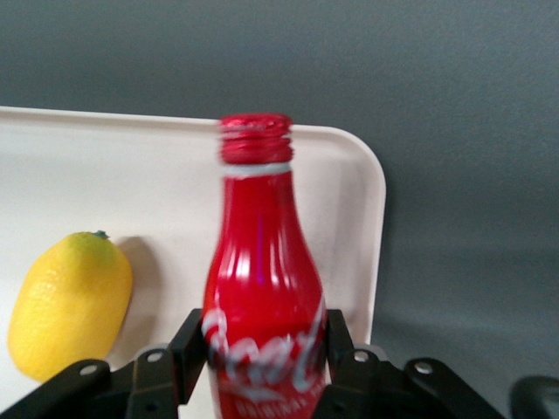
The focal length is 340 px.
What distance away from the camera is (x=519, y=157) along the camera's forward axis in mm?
184

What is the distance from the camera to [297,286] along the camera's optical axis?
119 millimetres

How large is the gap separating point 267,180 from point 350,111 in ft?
0.347

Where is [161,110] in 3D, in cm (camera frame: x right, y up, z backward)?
(-7.8, 6.3, -21.3)

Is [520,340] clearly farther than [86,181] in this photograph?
No

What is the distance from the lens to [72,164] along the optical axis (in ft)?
0.723

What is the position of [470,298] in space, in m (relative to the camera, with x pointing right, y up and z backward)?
(0.103, -0.049, -0.185)

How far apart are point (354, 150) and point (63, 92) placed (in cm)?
19.5

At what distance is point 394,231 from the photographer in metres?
0.192

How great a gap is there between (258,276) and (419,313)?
11.7 centimetres

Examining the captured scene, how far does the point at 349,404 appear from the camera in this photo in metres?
0.076

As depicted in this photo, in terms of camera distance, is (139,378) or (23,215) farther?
(23,215)

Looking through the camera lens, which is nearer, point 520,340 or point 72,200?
point 520,340

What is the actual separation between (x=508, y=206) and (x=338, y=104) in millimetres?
111

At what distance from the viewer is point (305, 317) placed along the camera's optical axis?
0.120 meters

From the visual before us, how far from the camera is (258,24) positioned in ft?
0.677

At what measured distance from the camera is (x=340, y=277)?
0.636ft

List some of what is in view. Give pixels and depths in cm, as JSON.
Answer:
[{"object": "tray", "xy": [372, 227], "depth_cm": 18.9}, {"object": "lemon", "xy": [71, 302], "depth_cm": 16.2}, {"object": "coke bottle", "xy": [261, 288], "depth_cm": 11.6}]
